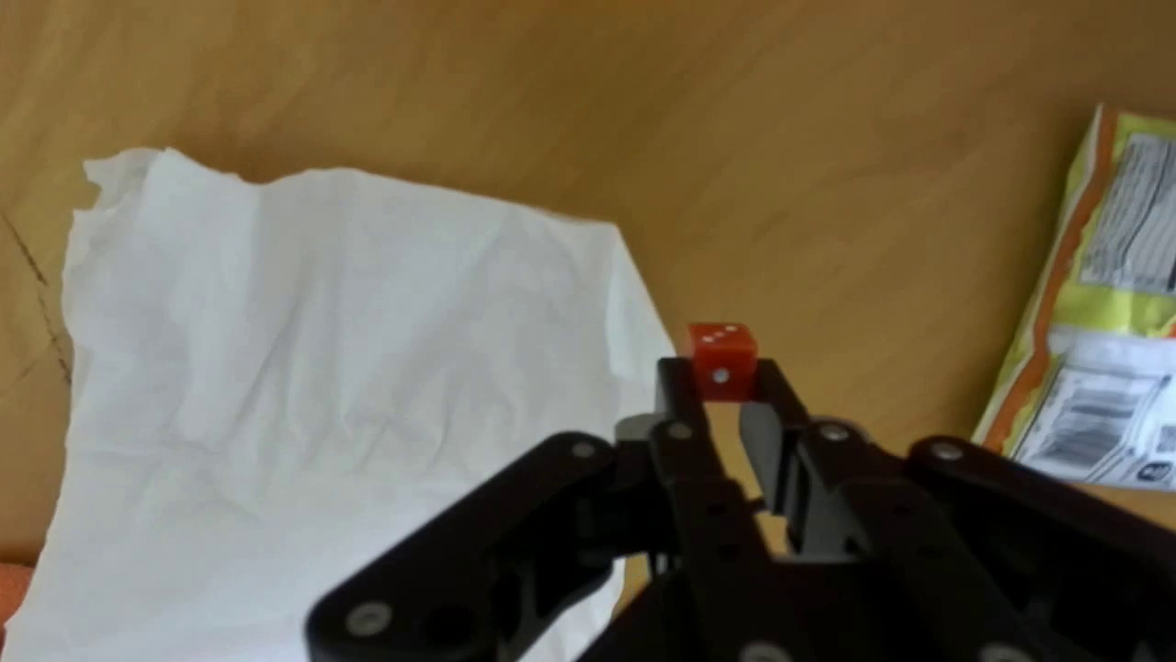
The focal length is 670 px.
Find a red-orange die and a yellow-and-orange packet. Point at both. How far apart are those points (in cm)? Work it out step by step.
Red-orange die: pixel (722, 362), depth: about 15.9 cm
Yellow-and-orange packet: pixel (1102, 303), depth: about 21.0 cm
Offset across the image: about 12.9 cm
Depth offset = 21.0 - 15.9 = 5.1 cm
Total distance = sqrt(offset across the image^2 + depth offset^2) = sqrt(12.9^2 + 5.1^2) = 13.9 cm
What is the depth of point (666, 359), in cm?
16.5
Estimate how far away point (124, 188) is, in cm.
19.3
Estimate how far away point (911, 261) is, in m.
0.216
